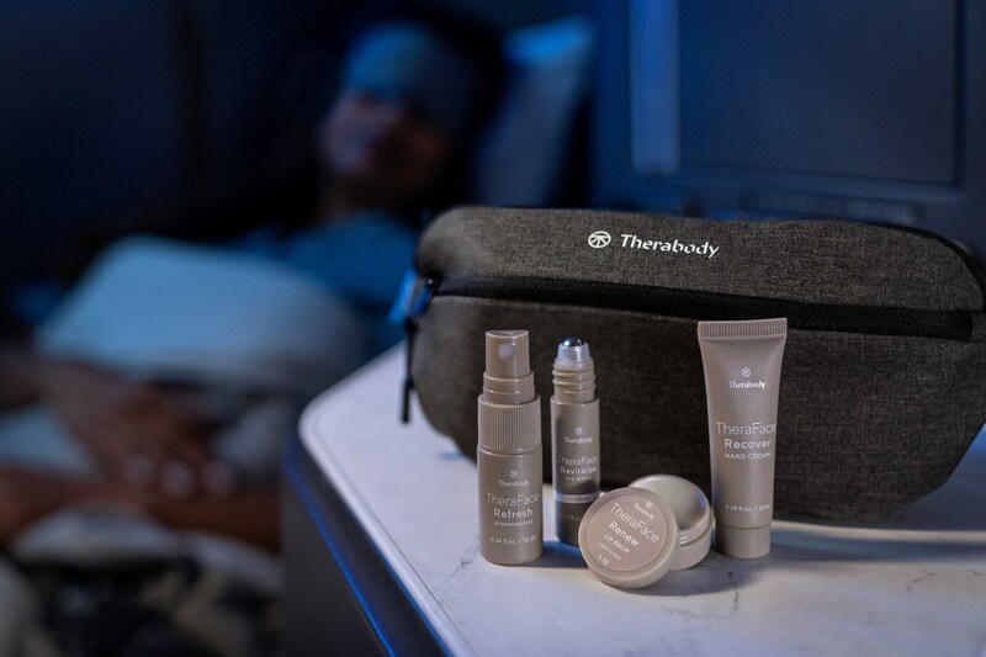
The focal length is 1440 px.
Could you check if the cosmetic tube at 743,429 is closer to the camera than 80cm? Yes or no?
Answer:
Yes.
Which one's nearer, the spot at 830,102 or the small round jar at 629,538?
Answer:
The small round jar at 629,538.
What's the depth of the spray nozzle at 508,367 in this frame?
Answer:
About 50.3cm.
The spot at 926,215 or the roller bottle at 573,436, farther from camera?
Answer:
The spot at 926,215.
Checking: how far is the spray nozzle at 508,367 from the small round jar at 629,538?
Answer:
About 7.2cm.
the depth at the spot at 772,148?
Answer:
About 67.3cm.
